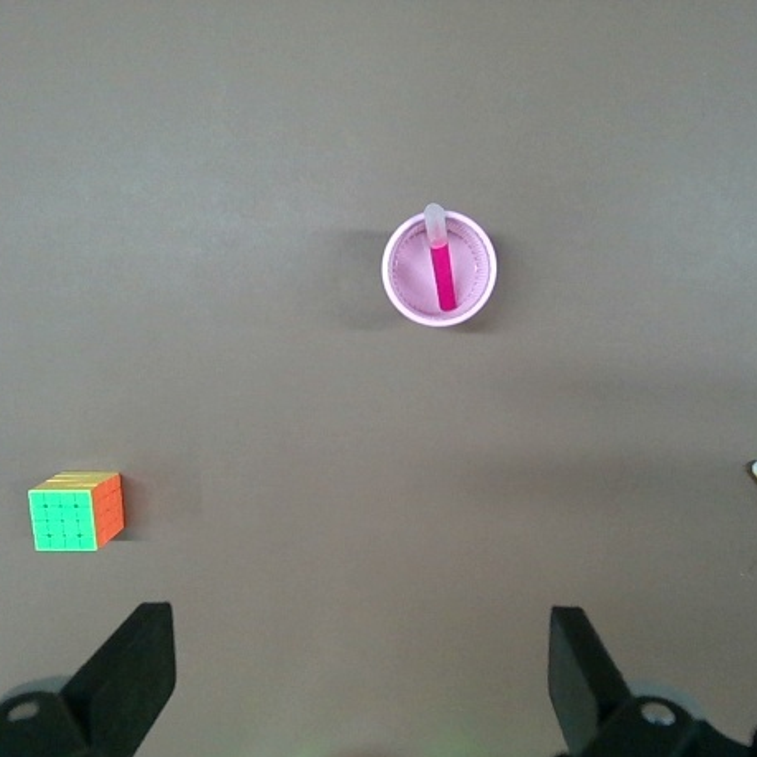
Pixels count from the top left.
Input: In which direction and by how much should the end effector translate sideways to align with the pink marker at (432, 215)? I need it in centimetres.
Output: right by 3.3 cm
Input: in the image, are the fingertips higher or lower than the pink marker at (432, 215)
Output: lower
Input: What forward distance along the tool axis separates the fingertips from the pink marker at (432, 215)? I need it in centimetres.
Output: about 34.0 cm
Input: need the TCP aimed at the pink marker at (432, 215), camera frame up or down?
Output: up
